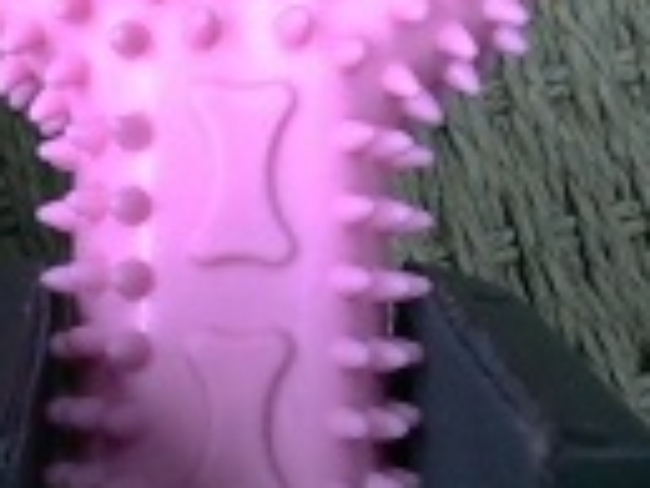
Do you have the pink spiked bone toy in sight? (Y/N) Y.
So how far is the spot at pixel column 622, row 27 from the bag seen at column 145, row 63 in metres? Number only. Not in frame.
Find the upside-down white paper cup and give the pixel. Not in view.
